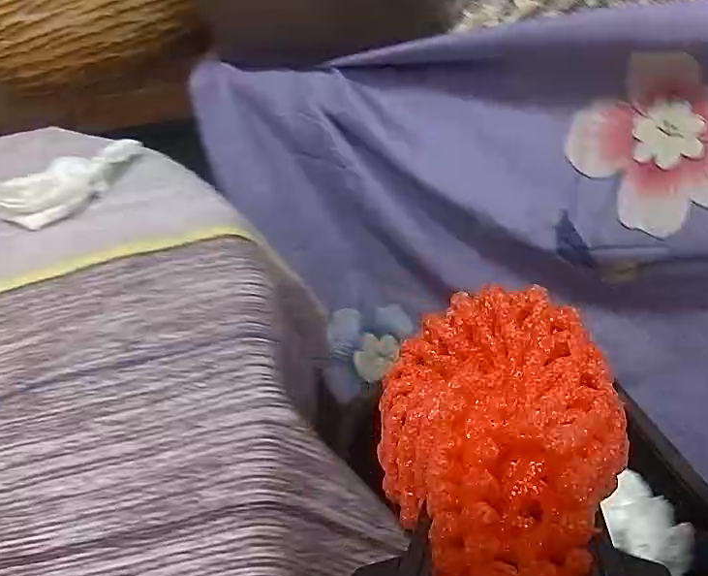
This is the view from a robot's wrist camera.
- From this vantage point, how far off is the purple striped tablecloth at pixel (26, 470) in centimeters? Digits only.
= 17.3
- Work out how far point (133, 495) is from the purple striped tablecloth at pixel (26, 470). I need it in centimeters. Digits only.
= 4.6
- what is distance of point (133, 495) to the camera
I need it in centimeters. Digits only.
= 16.4
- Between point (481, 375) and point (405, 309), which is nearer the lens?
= point (481, 375)
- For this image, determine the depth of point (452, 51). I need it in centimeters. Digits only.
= 48.4
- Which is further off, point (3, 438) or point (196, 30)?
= point (196, 30)
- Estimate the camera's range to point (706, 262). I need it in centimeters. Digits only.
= 42.3
